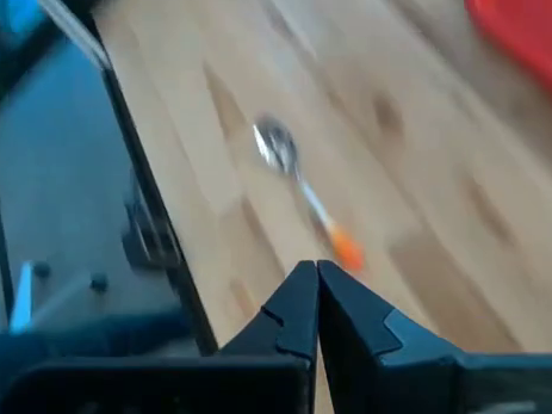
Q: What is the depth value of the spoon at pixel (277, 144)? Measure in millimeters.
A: ~393 mm
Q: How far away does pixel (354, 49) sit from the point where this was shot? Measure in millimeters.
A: ~380 mm
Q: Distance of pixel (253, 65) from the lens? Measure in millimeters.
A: ~433 mm
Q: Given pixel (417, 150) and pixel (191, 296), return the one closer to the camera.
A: Pixel (417, 150)
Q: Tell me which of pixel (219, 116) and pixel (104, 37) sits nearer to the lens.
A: Pixel (219, 116)
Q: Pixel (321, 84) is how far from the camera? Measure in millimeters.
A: ~388 mm
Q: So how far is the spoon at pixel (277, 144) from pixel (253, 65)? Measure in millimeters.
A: ~107 mm
